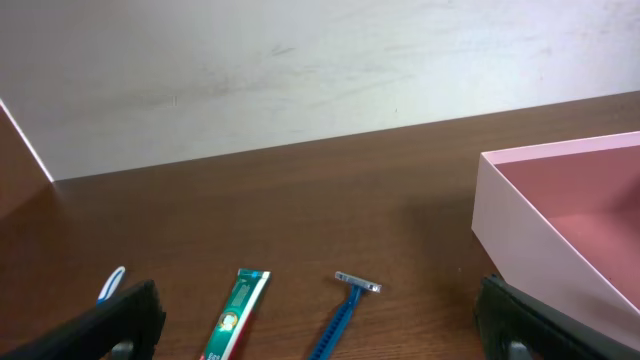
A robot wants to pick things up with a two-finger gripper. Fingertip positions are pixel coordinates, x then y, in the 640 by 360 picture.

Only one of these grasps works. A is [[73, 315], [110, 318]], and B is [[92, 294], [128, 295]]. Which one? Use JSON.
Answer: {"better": "B", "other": "misses"}

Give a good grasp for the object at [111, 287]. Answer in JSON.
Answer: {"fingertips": [[93, 319], [135, 260]]}

